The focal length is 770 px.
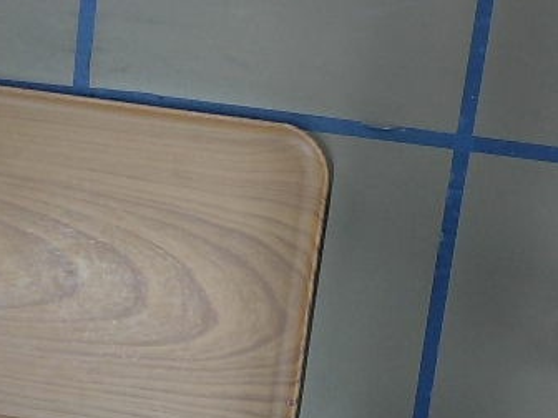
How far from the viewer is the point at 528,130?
0.485m

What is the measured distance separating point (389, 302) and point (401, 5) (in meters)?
0.187

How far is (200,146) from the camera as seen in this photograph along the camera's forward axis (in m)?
0.485

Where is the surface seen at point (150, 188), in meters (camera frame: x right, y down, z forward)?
(-0.082, -0.013, 0.488)

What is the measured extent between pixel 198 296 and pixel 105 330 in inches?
2.57

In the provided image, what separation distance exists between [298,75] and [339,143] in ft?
0.165

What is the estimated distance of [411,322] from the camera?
0.498m

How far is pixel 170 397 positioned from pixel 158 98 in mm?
194

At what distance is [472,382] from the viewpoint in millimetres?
502

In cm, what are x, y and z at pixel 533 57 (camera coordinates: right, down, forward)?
(15.8, -9.4, 48.1)

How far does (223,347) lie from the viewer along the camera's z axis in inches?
19.60

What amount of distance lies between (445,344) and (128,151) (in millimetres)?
238

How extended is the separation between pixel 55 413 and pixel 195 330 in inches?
4.27

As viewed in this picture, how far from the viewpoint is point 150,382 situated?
0.501 meters

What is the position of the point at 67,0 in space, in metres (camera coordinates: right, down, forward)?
(-0.133, -0.131, 0.477)

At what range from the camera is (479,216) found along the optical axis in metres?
0.491

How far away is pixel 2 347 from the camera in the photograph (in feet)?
1.635

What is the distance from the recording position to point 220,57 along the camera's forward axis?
0.481 m
